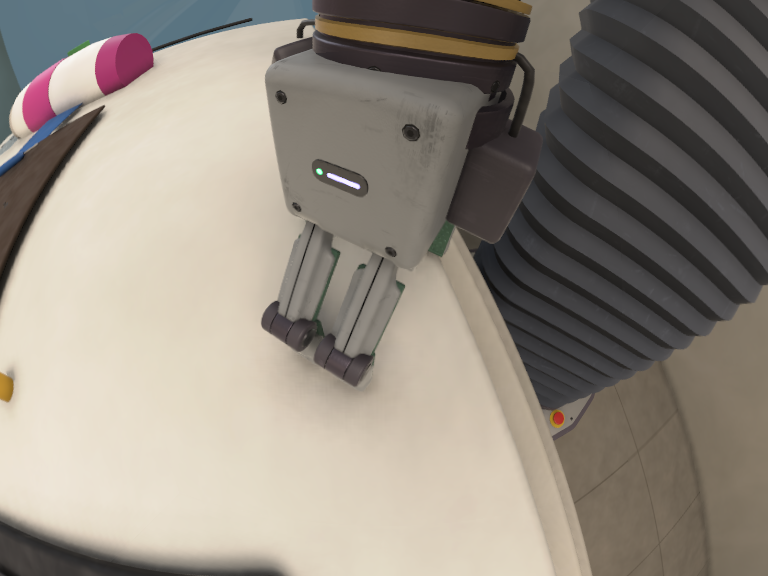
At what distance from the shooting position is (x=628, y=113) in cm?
16.9

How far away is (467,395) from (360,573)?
4.90 inches

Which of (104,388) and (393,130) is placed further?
(104,388)

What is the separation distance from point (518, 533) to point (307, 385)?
0.520 ft

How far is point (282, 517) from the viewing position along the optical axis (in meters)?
0.125

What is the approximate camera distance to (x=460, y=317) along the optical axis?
0.201m

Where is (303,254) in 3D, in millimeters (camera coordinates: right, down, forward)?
(-32, -13, 116)

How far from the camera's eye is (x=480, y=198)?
9.1cm

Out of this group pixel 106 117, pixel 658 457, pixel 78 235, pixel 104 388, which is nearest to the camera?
pixel 104 388

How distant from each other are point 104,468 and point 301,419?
0.153m

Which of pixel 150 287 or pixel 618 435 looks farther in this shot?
pixel 618 435

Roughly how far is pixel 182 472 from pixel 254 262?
0.153 meters

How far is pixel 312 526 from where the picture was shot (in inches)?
4.90

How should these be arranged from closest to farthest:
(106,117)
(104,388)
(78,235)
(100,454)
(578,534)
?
(100,454) < (104,388) < (578,534) < (78,235) < (106,117)

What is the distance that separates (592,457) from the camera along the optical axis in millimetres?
783

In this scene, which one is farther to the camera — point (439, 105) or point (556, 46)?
point (556, 46)

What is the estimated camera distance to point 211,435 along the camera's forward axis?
143 millimetres

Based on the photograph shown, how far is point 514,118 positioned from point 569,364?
20.23 inches

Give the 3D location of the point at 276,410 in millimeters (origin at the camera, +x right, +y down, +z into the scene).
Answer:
(-62, 71, 157)

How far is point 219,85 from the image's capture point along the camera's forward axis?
0.397 m

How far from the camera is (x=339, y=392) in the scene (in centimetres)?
16.7

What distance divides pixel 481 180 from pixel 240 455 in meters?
0.178

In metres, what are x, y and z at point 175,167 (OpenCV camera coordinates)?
(-0.235, -0.136, 0.266)
